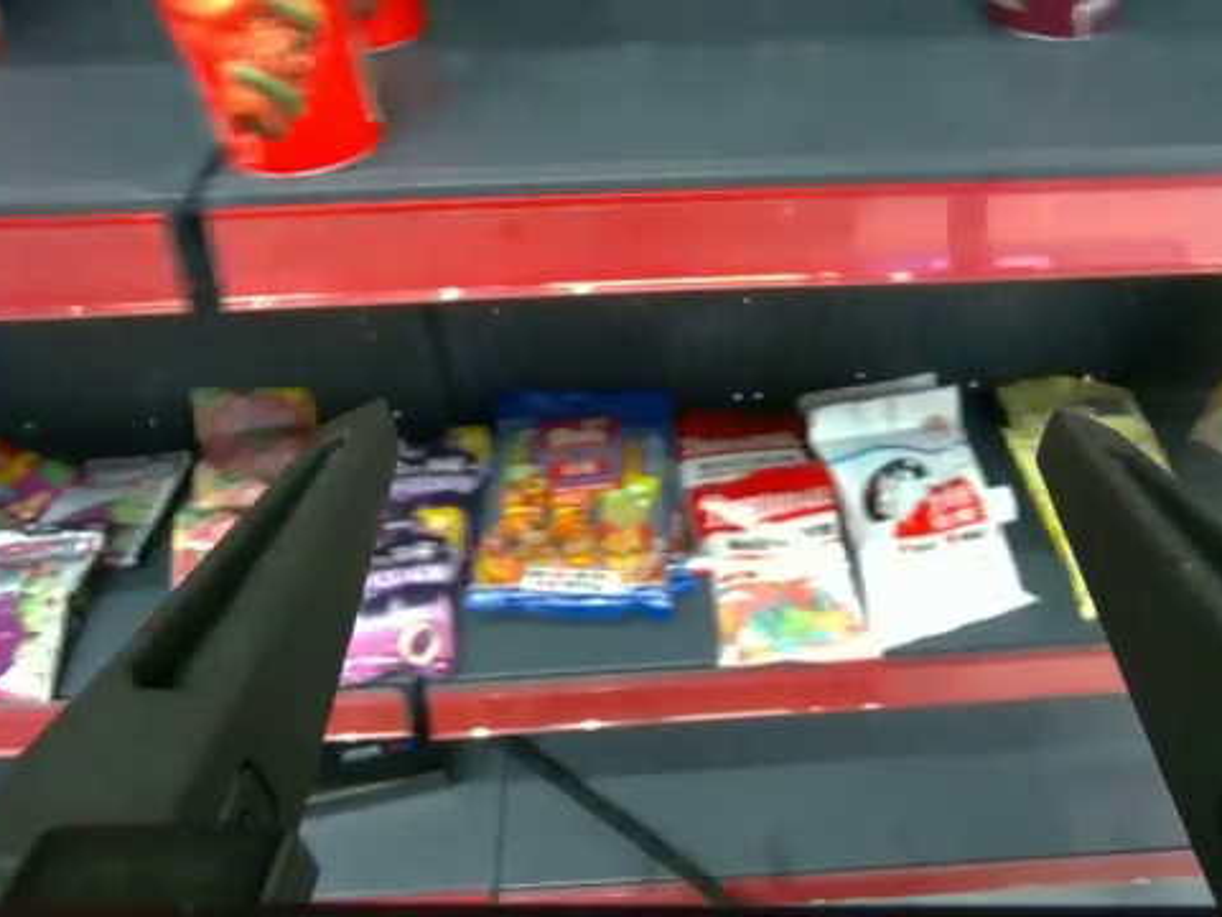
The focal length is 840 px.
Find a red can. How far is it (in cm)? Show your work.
Location: (268, 49)
Endpoints: (203, 96), (364, 54)
Span in pixels = sqrt((364 - 203)^2 + (96 - 54)^2) = 166 px
Physical span: about 6.3 cm
Depth = focal length * physical span / span in pixels = 840 * 6.3 / 166 = 31.9 cm
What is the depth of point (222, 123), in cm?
33.3
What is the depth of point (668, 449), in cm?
75.5
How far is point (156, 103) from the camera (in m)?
0.386
